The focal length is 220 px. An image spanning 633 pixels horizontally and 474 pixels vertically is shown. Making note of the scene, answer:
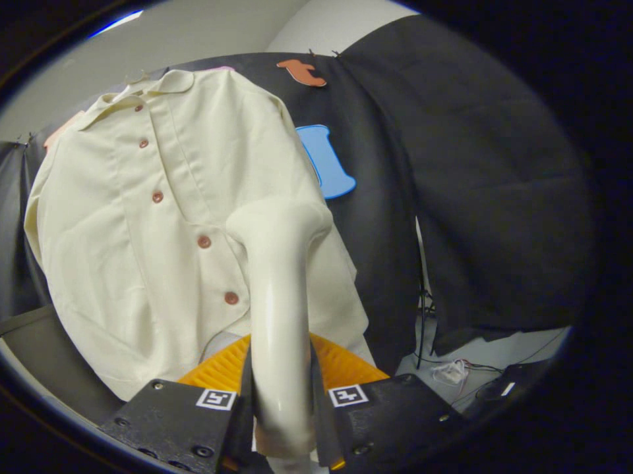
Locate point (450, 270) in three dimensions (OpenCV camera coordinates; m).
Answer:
(0.603, 0.160, 0.816)

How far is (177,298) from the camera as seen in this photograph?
0.185 m

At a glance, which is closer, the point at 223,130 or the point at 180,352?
the point at 180,352

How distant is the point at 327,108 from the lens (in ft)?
2.395

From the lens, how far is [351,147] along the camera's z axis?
0.715m

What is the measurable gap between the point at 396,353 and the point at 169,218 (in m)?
1.103

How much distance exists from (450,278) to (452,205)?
1.246 ft

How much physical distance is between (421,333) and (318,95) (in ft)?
4.967

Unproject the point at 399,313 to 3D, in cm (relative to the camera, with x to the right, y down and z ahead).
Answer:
(36.1, 35.8, 81.5)

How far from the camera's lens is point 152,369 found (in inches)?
5.78

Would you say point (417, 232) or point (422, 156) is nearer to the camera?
point (422, 156)

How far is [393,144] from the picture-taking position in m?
0.755

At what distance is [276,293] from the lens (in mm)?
111

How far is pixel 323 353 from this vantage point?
0.109 meters

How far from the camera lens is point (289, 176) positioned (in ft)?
0.852

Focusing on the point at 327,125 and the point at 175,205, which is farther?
the point at 327,125

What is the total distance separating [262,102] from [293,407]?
1.325ft
